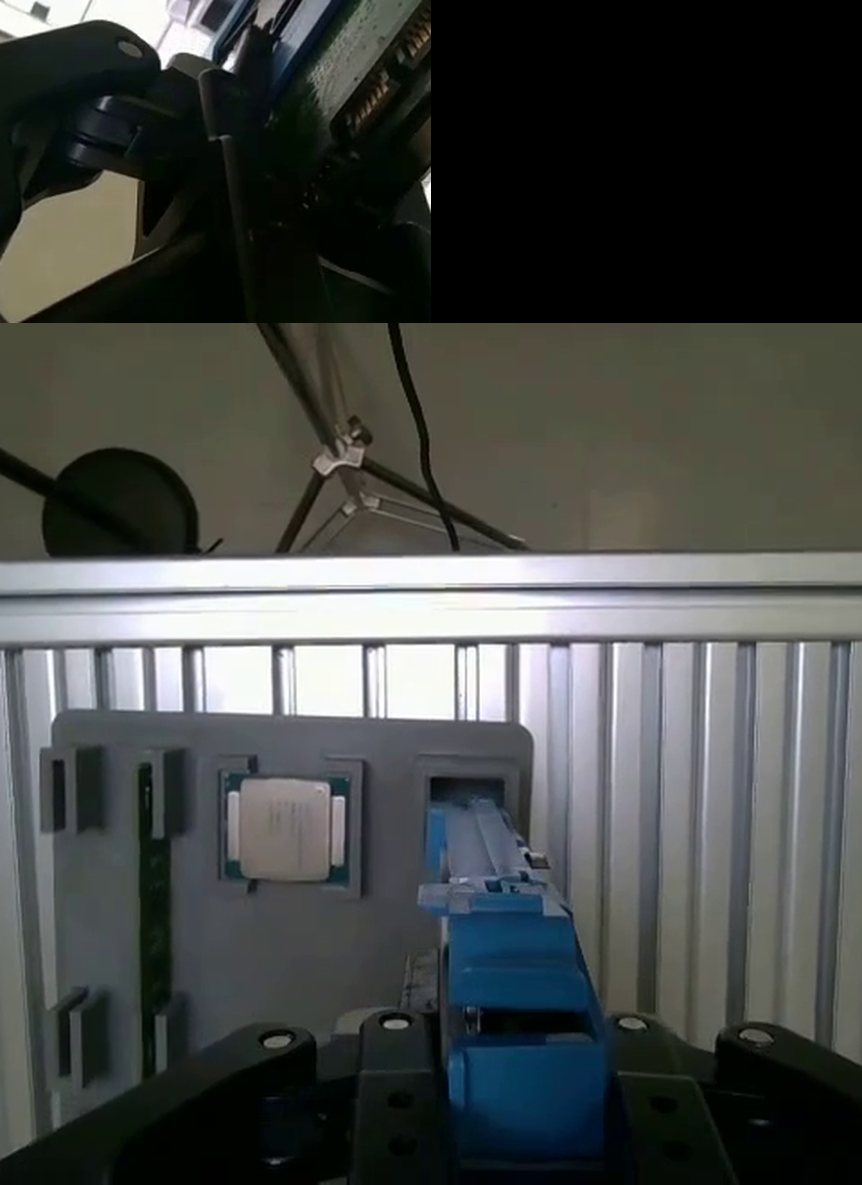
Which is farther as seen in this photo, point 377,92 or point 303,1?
point 303,1

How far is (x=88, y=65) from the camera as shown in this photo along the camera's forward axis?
3.99 inches

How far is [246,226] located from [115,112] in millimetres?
35

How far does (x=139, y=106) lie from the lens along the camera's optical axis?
0.11 meters

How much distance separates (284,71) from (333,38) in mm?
15

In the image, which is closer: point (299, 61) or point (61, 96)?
point (61, 96)

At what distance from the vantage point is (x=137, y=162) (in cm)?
11.1

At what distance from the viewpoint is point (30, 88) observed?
0.302ft

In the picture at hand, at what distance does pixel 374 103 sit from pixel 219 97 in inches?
1.20

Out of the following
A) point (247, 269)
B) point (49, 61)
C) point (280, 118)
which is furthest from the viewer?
point (280, 118)

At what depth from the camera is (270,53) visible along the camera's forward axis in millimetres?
144

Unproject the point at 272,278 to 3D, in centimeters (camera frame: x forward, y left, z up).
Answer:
(7.8, -0.7, -1.5)

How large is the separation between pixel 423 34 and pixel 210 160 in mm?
42

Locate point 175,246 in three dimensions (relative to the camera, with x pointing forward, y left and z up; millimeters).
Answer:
(88, 6, -12)

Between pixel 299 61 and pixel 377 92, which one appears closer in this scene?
pixel 377 92

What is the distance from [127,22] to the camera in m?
0.30

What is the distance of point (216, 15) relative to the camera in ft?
0.95

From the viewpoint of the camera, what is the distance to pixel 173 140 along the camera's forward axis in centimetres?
11.1

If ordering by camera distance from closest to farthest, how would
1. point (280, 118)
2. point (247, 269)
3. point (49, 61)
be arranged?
point (247, 269)
point (49, 61)
point (280, 118)

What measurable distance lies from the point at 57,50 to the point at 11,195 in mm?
35

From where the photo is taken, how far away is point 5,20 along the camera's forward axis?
1.014ft

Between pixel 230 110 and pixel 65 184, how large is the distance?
33 mm

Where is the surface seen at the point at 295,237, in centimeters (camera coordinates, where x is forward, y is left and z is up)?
(8.7, -1.2, -1.1)
